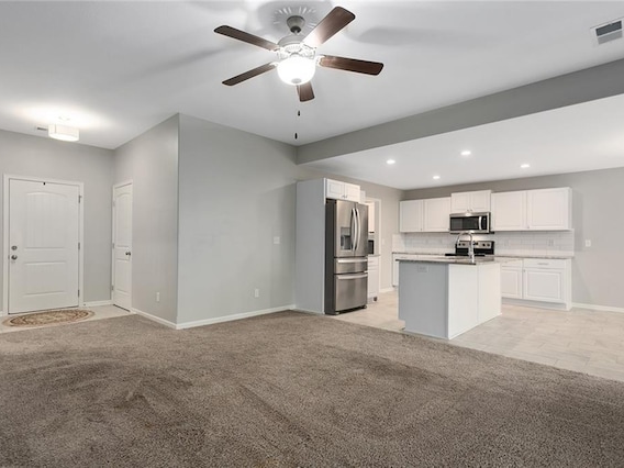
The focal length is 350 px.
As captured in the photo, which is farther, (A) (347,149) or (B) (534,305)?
(B) (534,305)

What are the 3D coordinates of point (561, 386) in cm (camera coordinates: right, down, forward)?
(202, 123, 290)

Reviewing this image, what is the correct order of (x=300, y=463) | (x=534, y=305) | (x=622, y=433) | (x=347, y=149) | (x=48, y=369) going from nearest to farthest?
(x=300, y=463) < (x=622, y=433) < (x=48, y=369) < (x=347, y=149) < (x=534, y=305)

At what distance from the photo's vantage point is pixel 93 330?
4.33 meters

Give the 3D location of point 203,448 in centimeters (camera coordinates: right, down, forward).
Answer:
(-60, 118, 191)

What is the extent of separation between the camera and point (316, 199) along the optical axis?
563 centimetres

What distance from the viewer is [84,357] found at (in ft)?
11.0

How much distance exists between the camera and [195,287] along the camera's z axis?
4569 mm

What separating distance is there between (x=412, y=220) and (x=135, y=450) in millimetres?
7583

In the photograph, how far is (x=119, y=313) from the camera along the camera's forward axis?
17.5ft

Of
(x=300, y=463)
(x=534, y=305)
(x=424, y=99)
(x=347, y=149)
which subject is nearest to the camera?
(x=300, y=463)

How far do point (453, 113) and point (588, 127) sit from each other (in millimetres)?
1495

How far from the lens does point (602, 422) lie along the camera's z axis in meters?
2.34

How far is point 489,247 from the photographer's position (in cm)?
753

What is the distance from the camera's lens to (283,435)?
81.2 inches

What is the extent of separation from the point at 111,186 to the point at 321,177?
12.4 feet

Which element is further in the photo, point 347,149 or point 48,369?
point 347,149

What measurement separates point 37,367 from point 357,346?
3.06 m

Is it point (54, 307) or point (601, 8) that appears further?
point (54, 307)

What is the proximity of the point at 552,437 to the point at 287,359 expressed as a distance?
2081 millimetres

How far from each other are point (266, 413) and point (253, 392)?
0.34 m

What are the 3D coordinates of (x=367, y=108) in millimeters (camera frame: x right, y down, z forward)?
(667, -1522, 4265)

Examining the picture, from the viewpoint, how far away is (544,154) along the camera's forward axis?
5241mm
